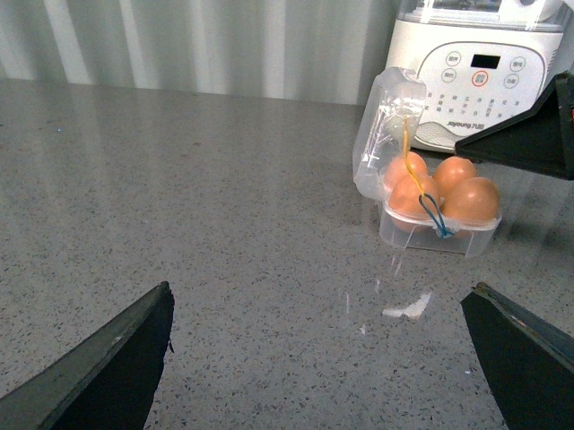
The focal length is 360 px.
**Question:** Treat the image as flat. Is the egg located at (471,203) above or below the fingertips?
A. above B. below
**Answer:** A

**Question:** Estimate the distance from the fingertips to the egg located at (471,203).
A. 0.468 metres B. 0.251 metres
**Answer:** B

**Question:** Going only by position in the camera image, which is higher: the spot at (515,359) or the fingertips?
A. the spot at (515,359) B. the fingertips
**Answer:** B

